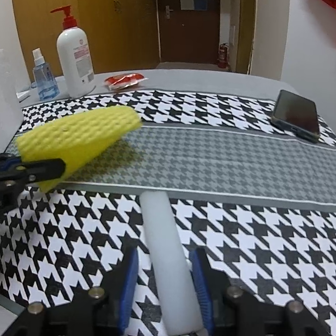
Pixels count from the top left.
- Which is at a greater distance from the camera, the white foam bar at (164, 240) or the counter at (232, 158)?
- The counter.
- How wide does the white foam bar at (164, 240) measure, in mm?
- About 21 millimeters.
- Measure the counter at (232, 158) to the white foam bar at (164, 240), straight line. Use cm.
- About 12.2 centimeters.
